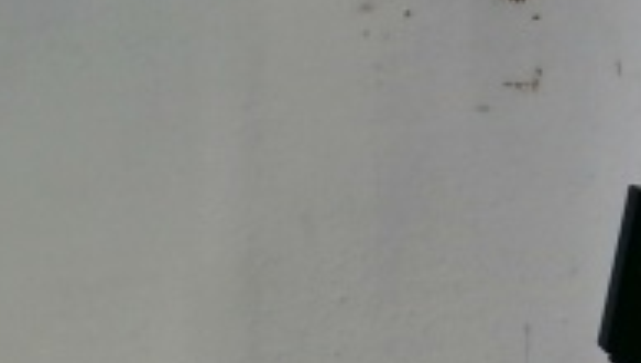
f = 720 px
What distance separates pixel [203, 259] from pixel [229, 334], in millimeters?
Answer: 31 millimeters
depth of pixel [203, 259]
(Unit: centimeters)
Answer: 26.6 centimeters
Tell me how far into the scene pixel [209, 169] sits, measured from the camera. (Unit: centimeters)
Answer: 26.3 centimeters
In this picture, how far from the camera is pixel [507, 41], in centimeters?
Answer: 27.7 centimeters
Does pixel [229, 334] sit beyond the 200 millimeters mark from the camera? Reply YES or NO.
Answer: YES
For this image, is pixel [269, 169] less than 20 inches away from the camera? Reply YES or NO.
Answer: YES
